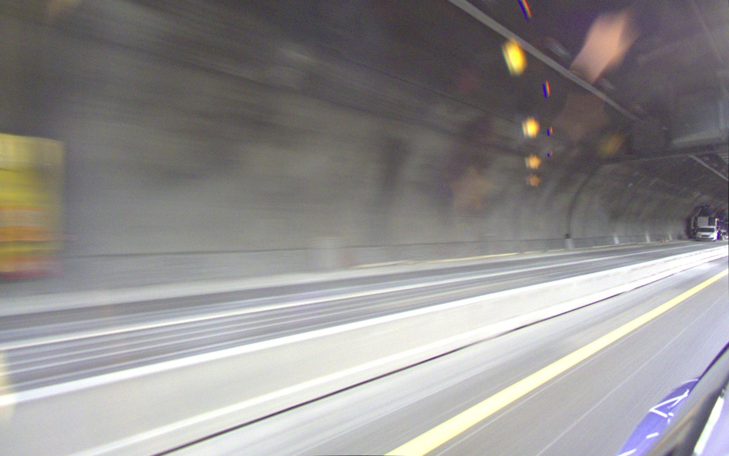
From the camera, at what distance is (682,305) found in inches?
281

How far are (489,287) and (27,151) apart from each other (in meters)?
10.2

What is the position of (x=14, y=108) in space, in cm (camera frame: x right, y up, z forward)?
(-659, 212, 721)

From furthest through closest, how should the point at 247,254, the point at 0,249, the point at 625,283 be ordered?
the point at 247,254 > the point at 625,283 > the point at 0,249

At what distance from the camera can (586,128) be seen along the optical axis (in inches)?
760

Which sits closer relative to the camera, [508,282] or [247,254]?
[508,282]

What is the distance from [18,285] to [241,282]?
4.31m

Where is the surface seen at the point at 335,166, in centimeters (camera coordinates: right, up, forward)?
(-79, 181, 1235)

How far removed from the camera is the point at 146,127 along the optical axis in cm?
863

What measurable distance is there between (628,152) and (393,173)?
16348 millimetres

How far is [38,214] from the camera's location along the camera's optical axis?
25.6 feet

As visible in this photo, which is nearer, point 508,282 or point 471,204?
point 508,282

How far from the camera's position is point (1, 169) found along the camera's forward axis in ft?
23.3

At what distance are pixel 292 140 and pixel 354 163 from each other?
2.52 metres

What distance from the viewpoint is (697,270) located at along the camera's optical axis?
13105 millimetres

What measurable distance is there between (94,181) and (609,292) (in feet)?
37.3

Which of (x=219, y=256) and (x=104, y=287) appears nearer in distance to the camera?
(x=104, y=287)

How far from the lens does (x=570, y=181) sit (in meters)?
23.3

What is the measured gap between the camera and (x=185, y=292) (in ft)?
26.7

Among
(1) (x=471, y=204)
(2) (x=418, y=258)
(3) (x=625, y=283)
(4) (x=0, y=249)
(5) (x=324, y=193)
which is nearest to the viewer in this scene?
(4) (x=0, y=249)

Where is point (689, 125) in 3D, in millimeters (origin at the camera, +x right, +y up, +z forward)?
(13819, 3937, 15775)

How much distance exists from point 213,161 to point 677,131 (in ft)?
62.8

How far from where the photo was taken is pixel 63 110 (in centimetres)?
765
